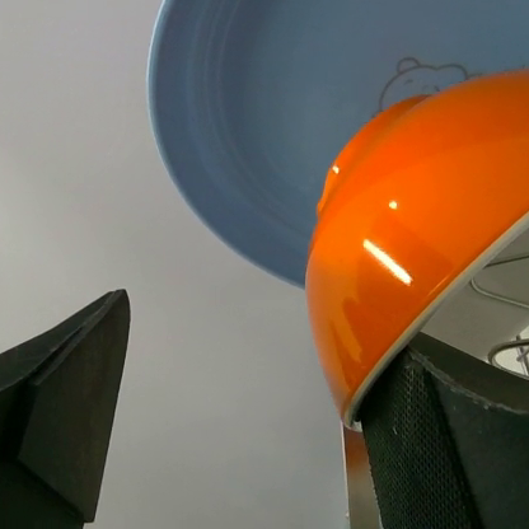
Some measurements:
To get my fingers lined up with the bowl at pixel x=430, y=224, which way and how far do I move sideways? No need to be exact.
Answer:
Right by 4 centimeters.
teleop check: sideways distance from claw to the blue plate at pixel x=328, y=71? No need to be exact.
Answer:
Right by 3 centimeters.
